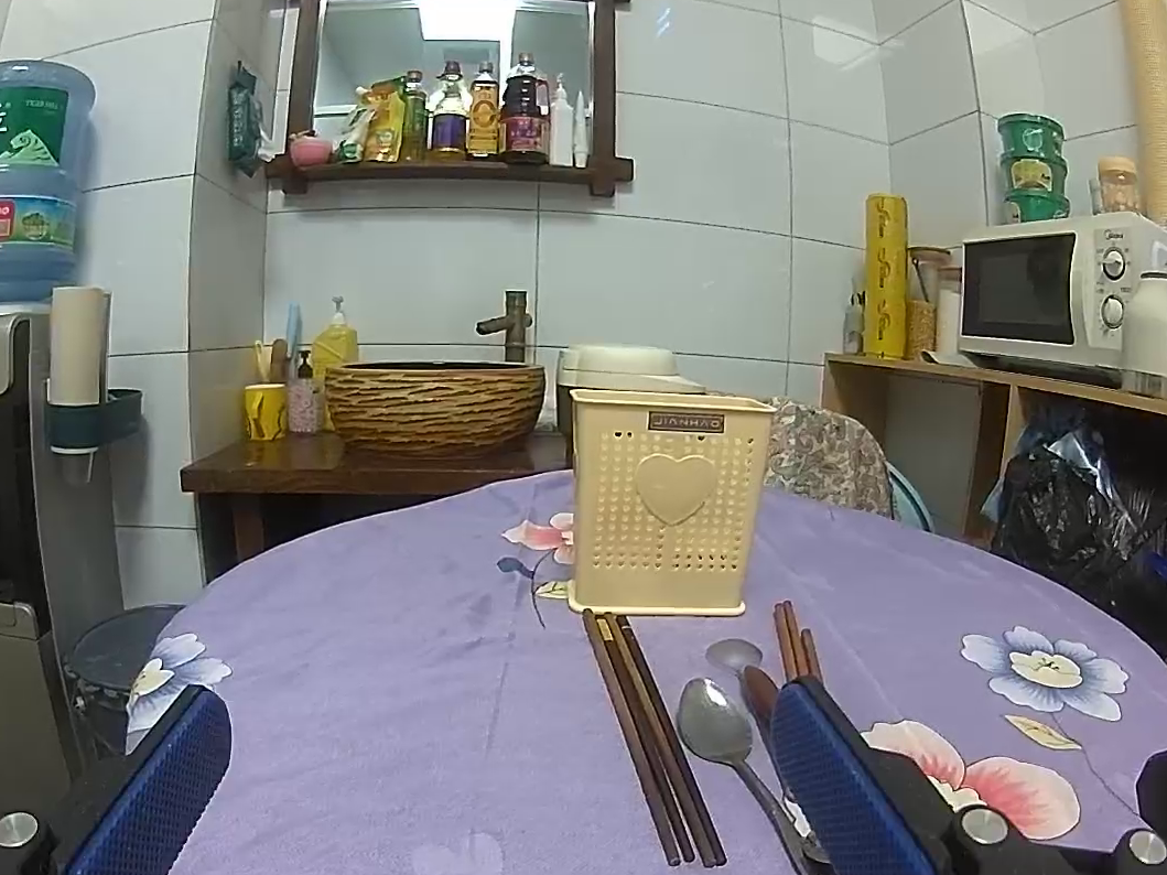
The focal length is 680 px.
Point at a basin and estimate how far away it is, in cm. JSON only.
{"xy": [409, 408], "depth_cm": 101.8}
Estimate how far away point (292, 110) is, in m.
1.264
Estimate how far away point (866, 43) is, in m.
1.271
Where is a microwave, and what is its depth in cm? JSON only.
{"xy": [1046, 289], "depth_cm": 81.0}
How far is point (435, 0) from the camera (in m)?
1.238
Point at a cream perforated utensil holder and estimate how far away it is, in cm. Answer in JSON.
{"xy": [666, 477], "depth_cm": 45.4}
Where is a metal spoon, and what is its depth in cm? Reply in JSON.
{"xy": [715, 726], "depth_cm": 31.1}
